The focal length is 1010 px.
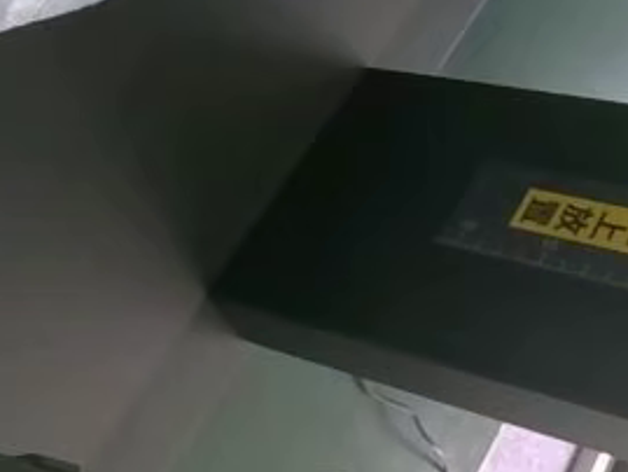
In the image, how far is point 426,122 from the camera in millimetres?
426

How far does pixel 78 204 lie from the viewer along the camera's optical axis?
0.359 meters

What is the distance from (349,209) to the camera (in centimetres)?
41.3

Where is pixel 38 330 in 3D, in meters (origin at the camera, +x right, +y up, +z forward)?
(-0.091, -0.033, 0.357)

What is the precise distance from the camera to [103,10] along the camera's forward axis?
351 millimetres

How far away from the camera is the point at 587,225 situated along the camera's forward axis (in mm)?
359

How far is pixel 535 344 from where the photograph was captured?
0.338m

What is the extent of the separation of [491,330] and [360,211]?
0.085 m

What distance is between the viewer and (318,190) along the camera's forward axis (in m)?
0.427

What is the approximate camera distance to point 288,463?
515 millimetres

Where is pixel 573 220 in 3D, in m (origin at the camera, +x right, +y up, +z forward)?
(0.096, 0.006, 0.363)

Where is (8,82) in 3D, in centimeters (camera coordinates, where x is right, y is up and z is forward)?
(-9.1, 4.6, 33.0)

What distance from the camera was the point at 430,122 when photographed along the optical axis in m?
0.425
